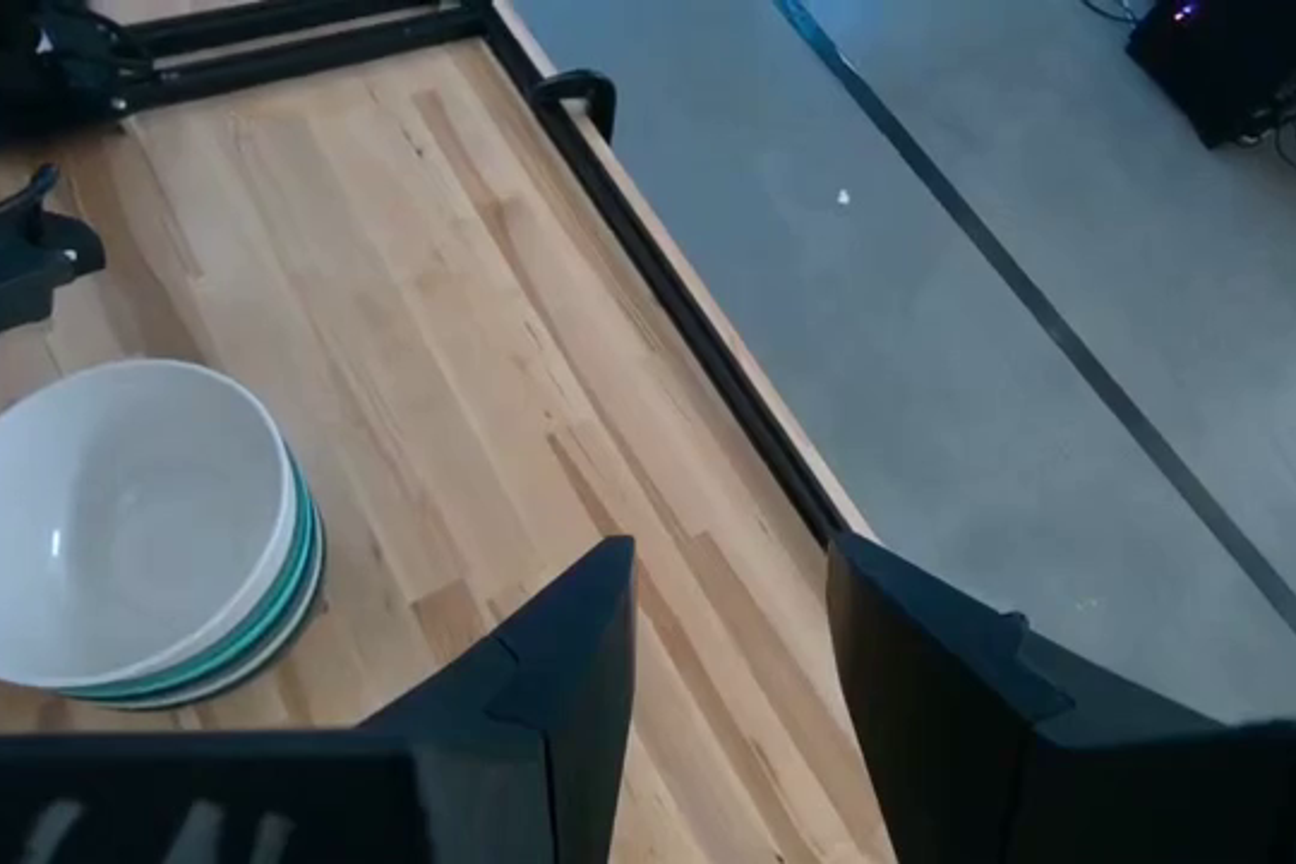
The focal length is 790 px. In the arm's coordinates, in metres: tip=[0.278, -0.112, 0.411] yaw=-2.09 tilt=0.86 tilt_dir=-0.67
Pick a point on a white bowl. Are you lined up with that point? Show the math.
White bowl: pixel (111, 517)
Where the gripper would land if lowered vertically: (561, 786)
Gap right in the image ≈ -0.236 m
Gap up in the image ≈ 0.108 m
Image right, in the arm's axes = (cos(yaw), sin(yaw)) = (cos(-2.09), sin(-2.09)) = (-0.496, -0.868)
Image up, in the arm's axes = (-sin(yaw), cos(yaw)) = (0.868, -0.496)
Move = gap right × image right + gap up × image up = -0.236 × (-0.496, -0.868) + 0.108 × (0.868, -0.496) = (0.211, 0.151) m
Goal = tip + move = (0.278, -0.112) + (0.211, 0.151) = (0.489, 0.039) m
Distance to move = √(0.211² + 0.151²) = 0.259 m
Lined up (within 0.02 m)? 0.259 ≥ 0.02, so no
